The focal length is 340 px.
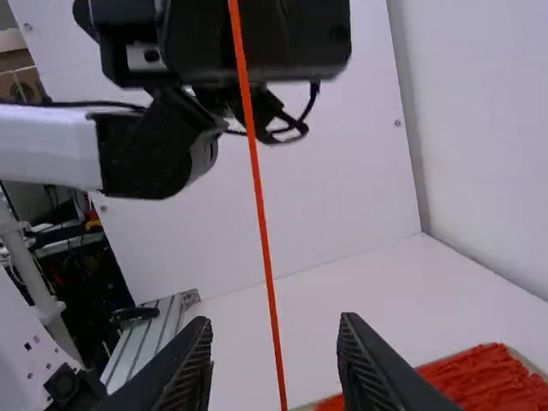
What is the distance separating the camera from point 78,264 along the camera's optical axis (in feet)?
5.510

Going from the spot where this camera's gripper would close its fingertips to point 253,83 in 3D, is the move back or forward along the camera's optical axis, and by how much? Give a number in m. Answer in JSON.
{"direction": "forward", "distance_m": 0.044}

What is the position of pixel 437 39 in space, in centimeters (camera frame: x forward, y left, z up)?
(67.8, -33.0, 34.6)

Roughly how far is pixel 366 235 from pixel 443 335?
14.42 inches

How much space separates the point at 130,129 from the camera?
218 mm

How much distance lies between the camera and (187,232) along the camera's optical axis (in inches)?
32.05

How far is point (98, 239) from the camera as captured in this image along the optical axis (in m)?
1.603

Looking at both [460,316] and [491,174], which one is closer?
[460,316]

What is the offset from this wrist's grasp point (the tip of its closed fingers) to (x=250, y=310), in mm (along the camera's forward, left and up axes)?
(664, 56, -193)

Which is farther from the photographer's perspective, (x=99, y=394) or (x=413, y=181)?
(x=413, y=181)

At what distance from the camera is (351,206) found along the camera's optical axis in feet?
2.816

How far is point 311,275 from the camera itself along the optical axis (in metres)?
0.840

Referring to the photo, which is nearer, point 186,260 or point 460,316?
point 460,316

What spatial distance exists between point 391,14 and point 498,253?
0.573m

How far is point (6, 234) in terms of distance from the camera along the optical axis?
0.946 metres

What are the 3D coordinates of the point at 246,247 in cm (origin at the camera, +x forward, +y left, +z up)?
(84.2, 7.2, -9.6)

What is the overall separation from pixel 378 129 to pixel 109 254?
1.445m

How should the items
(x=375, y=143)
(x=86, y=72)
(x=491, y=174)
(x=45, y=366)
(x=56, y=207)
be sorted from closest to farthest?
(x=45, y=366) → (x=491, y=174) → (x=86, y=72) → (x=375, y=143) → (x=56, y=207)

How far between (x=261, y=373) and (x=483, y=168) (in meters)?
0.567

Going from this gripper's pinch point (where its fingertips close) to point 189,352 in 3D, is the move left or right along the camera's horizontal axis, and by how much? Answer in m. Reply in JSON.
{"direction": "left", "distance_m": 0.019}

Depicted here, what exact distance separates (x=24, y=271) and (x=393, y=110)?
1.118 metres

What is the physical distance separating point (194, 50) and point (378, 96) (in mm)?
775

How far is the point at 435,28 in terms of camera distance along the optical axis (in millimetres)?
674

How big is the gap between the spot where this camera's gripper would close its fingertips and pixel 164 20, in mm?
102

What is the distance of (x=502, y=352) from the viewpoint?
47.3 centimetres

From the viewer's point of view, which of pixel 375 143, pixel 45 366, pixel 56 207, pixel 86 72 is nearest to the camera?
pixel 45 366

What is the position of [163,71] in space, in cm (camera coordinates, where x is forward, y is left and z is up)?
(13.9, 4.6, 5.7)
